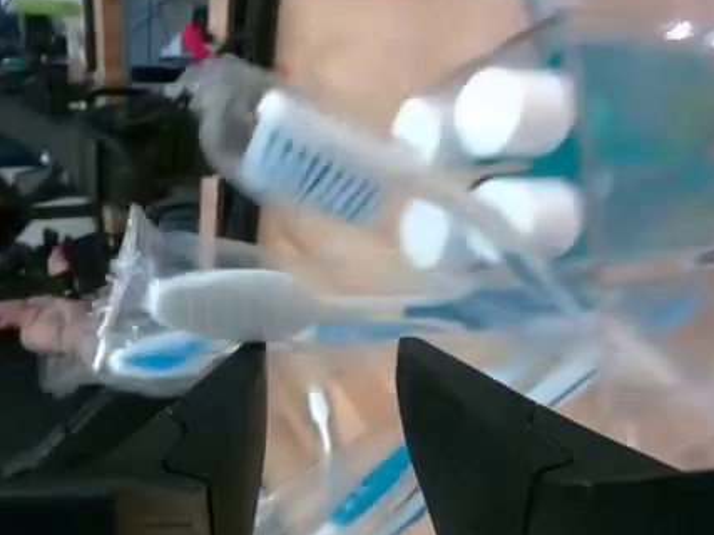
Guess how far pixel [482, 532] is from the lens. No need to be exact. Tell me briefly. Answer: Close to 0.08 metres.
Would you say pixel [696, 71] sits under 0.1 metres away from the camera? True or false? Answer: False
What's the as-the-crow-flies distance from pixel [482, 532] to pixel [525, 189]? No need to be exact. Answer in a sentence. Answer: I get 0.09 metres.
